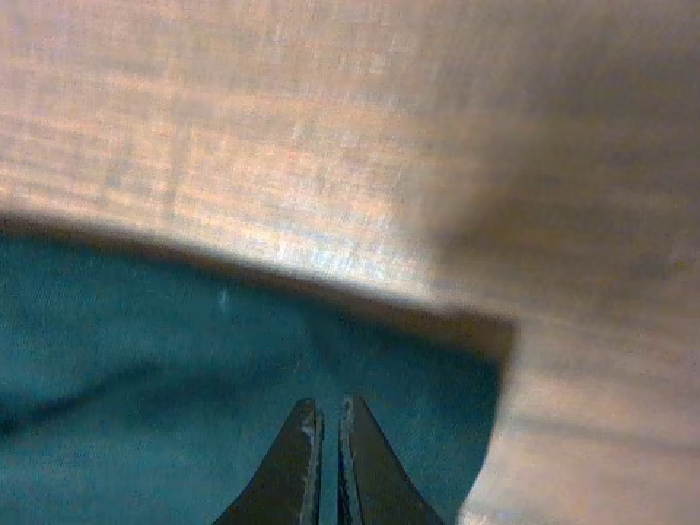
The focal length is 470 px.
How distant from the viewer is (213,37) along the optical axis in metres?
0.143

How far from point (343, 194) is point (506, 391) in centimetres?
7.4

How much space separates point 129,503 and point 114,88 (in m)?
0.149

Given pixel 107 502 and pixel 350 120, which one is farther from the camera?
pixel 107 502

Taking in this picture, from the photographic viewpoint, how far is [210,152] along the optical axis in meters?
0.148

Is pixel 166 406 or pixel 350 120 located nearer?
pixel 350 120

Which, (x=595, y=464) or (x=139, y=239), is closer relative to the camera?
(x=595, y=464)

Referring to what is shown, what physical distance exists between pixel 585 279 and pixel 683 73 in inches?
2.19

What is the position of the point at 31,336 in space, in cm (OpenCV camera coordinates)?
(-11.9, 2.8, 17.0)

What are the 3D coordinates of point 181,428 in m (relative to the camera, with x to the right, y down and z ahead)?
(-0.059, 0.058, 0.162)

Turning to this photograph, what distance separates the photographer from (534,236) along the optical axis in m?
0.131

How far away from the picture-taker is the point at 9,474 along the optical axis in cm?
18.2

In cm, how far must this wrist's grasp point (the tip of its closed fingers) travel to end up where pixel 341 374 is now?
5.1

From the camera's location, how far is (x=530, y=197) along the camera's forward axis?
13.0 cm

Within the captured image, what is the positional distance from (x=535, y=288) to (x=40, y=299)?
0.551 ft

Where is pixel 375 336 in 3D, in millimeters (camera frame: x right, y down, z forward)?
(8, 22, 143)

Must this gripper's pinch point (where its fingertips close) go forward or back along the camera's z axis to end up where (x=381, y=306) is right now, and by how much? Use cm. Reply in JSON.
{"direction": "forward", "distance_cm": 4.8}

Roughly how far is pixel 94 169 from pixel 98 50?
39 millimetres

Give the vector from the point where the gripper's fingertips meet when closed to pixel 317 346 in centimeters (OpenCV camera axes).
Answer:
(-0.6, -0.8, 5.2)

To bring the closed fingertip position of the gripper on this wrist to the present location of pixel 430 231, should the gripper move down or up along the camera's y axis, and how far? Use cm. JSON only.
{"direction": "up", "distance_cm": 4.3}

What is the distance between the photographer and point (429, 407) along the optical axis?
0.141 metres

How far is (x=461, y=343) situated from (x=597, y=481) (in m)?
0.053

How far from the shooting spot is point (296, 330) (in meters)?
0.148

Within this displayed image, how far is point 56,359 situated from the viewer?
0.556 feet

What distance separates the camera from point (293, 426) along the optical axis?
0.267 ft
